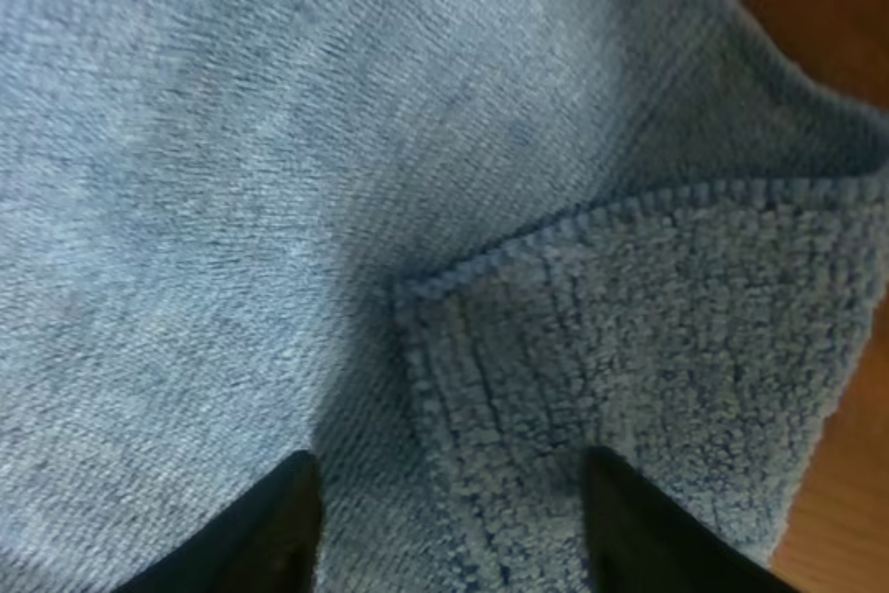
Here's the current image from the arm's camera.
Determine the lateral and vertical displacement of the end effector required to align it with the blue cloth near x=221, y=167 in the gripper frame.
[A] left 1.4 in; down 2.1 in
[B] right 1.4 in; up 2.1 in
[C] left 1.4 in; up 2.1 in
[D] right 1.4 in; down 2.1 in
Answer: [C] left 1.4 in; up 2.1 in
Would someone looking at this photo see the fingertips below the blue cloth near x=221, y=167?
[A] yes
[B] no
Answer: [A] yes
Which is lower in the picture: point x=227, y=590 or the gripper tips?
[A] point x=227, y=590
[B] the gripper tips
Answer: [A] point x=227, y=590
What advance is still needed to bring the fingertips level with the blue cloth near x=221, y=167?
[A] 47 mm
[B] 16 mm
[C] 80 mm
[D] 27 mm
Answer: [B] 16 mm
